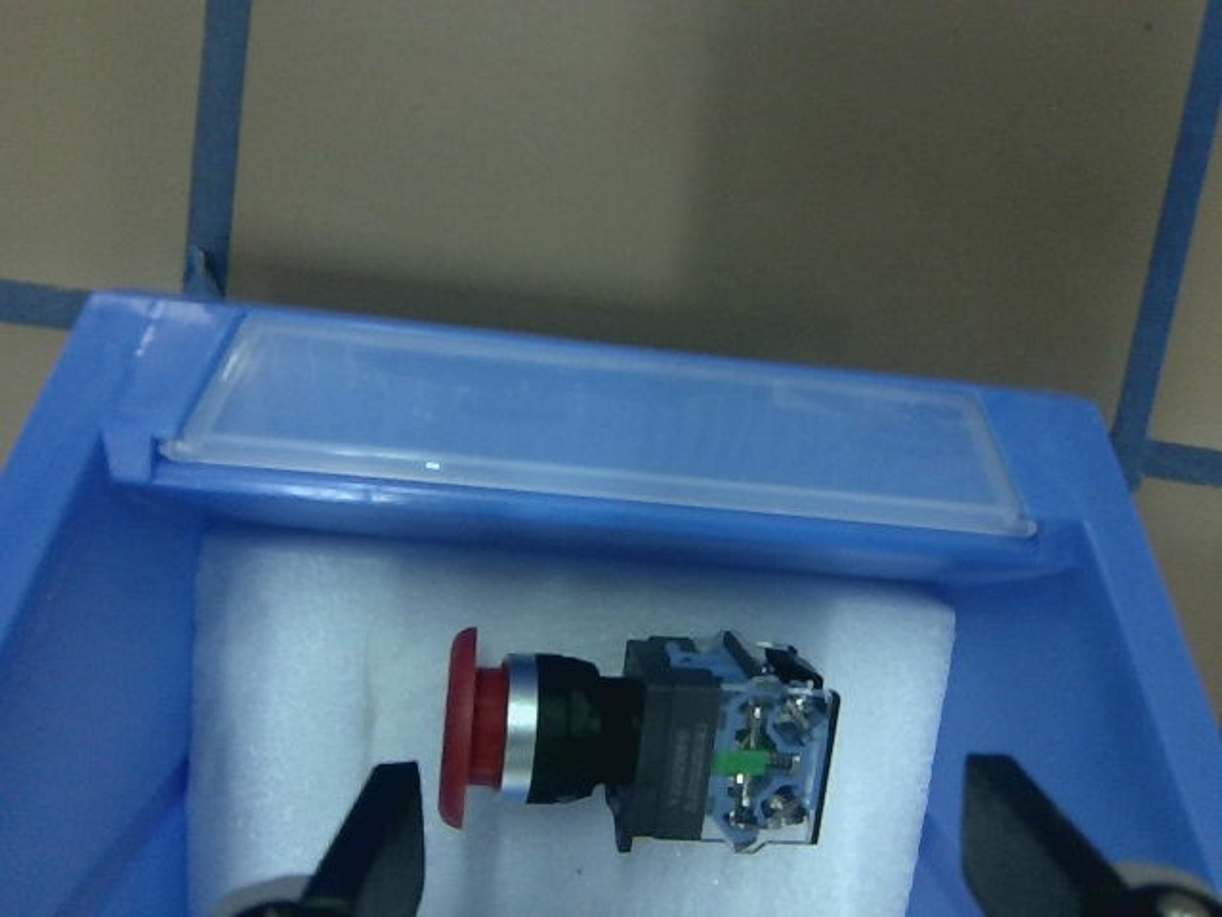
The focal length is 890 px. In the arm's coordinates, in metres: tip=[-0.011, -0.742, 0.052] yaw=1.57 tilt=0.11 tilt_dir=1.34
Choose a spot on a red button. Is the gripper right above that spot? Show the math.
Red button: pixel (638, 736)
Going straight down, the gripper lands at: (669, 735)
Gap right in the image: about -0.006 m
Gap up in the image: about -0.001 m
Image right, in the arm's axes = (cos(yaw), sin(yaw)) = (cos(1.57), sin(1.57)) = (0.001, 1.000)
Image up, in the arm's axes = (-sin(yaw), cos(yaw)) = (-1.000, 0.001)
Move = gap right * image right + gap up * image up = -0.006 * (0.001, 1.000) + (-0.001) * (-1.000, 0.001) = (0.001, -0.006) m
New position = tip + move = (-0.011, -0.742) + (0.001, -0.006) = (-0.010, -0.748) m
Length of the move = sqrt(0.001^2 + (-0.006)^2) = 0.006 m
Lined up (within 0.02 m)? 0.006 < 0.02, so yes
